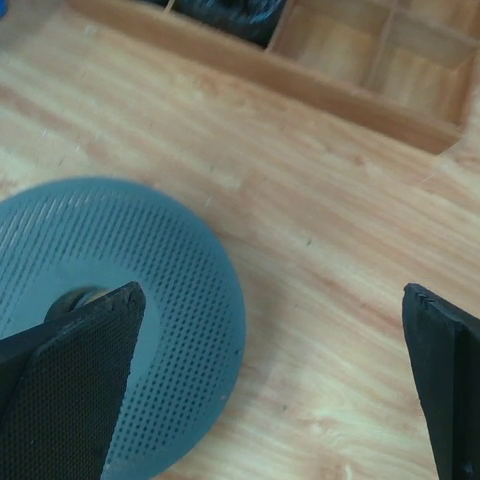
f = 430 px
Which lateral direction should the wooden divided tray at 373,59 be displaced in so that it is horizontally centred in the frame, the camera remaining stationary?
Answer: Left
Does a forward translation of 15 centimeters carry the gripper's fingertips past the point level with the wooden divided tray at 373,59? Write 1 for yes and 0 for no.
Answer: 0
